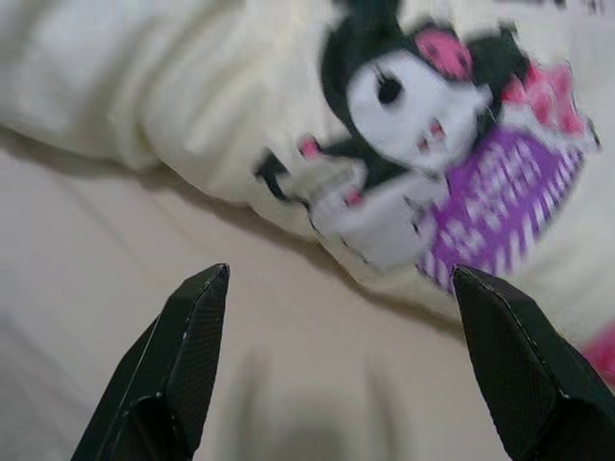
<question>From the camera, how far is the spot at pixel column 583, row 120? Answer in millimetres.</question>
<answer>around 269 mm</answer>
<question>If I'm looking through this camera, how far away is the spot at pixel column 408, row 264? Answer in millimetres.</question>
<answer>around 234 mm</answer>
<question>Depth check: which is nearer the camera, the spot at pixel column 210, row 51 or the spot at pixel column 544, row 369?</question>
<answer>the spot at pixel column 544, row 369</answer>
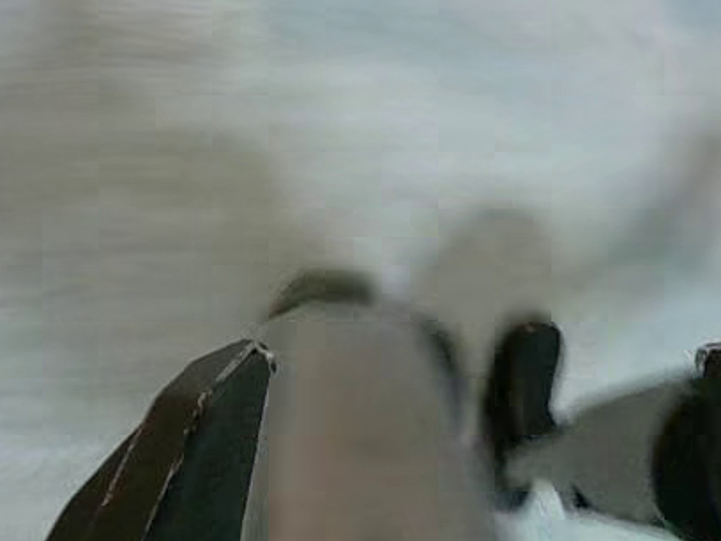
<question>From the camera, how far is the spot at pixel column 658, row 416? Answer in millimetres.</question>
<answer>around 351 mm</answer>
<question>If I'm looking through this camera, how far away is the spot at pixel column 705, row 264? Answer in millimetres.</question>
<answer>around 624 mm</answer>
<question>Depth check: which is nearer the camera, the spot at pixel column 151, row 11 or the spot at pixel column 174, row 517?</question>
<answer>the spot at pixel column 174, row 517</answer>
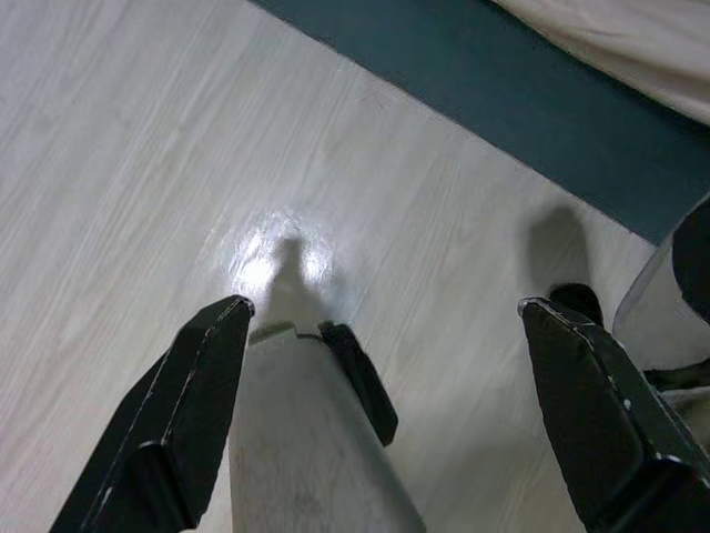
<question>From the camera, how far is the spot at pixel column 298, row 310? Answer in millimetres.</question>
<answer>around 515 mm</answer>
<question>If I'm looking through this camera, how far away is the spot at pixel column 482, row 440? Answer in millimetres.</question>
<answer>around 532 mm</answer>
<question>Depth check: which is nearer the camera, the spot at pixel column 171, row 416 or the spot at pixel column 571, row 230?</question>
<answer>the spot at pixel column 171, row 416</answer>
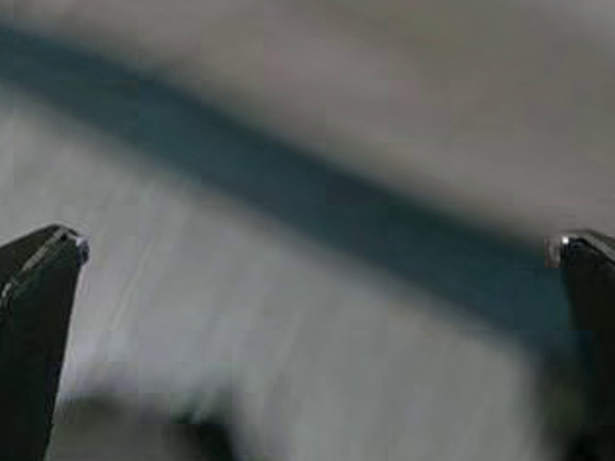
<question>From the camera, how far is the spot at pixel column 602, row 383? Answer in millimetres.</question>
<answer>around 98 mm</answer>
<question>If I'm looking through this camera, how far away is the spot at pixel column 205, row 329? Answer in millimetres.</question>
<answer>around 568 mm</answer>
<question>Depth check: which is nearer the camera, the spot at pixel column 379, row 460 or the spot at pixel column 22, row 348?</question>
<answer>the spot at pixel column 22, row 348</answer>
